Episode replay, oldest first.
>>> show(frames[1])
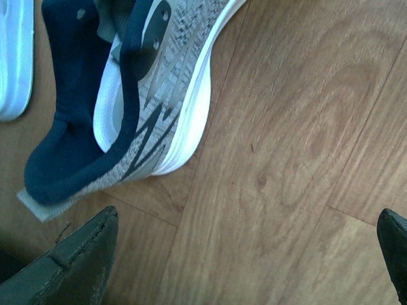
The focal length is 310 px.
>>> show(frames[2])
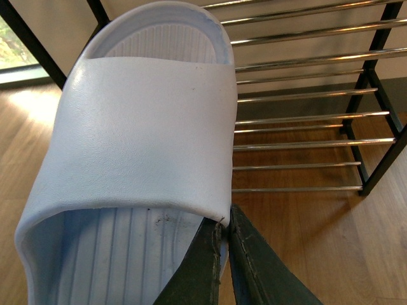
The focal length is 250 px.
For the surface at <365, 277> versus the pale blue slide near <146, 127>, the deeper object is the surface at <365, 277>.
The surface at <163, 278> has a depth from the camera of 4.5 inches.
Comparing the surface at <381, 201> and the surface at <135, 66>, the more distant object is the surface at <381, 201>.
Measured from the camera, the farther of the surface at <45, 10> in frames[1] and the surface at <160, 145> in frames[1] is the surface at <160, 145> in frames[1].
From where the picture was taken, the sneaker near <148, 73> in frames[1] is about 6.0 inches away.
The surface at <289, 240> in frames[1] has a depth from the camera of 9.9 inches.
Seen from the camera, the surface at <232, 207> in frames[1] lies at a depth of 10.2 inches.
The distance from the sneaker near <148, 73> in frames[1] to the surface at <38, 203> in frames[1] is 3.4 inches.
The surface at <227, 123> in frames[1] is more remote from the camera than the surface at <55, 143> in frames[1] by 2.7 inches.
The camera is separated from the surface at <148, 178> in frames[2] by 3.2 inches.
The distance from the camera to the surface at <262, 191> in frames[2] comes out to 23.2 inches.
